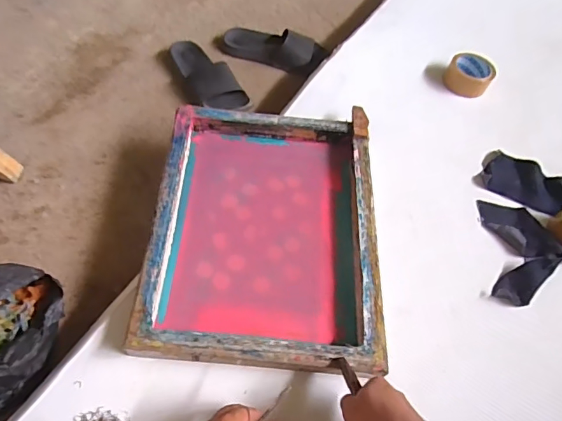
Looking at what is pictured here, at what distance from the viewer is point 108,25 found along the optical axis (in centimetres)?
107.0

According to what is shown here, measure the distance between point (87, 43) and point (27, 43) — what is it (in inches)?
5.51

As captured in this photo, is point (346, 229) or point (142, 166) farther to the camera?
point (142, 166)

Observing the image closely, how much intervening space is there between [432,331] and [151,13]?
0.984 metres

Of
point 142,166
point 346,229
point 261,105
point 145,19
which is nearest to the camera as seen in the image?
point 346,229

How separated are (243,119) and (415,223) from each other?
357 mm

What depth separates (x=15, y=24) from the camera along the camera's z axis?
3.379 feet

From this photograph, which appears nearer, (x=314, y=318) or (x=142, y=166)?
(x=314, y=318)

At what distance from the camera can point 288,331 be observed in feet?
2.129

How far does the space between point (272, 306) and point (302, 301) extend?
4.6cm

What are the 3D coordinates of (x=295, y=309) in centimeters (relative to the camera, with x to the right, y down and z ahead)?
(2.1, 14.9, 67.2)

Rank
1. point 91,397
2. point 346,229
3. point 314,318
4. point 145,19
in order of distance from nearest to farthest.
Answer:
point 91,397, point 314,318, point 346,229, point 145,19

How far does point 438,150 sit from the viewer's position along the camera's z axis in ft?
2.905

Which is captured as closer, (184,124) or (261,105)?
(184,124)

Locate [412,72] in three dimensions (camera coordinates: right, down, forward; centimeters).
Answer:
(28.7, -30.3, 99.7)

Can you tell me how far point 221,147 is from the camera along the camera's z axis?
2.714 feet

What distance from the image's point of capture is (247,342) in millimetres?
601

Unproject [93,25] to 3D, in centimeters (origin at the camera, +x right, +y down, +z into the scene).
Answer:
(-46.3, -45.9, 107.3)

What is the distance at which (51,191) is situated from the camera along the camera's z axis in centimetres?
80.7

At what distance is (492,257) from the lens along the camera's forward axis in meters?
0.759

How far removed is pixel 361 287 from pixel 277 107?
465 millimetres

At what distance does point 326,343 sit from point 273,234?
197mm

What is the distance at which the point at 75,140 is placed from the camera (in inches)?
34.76
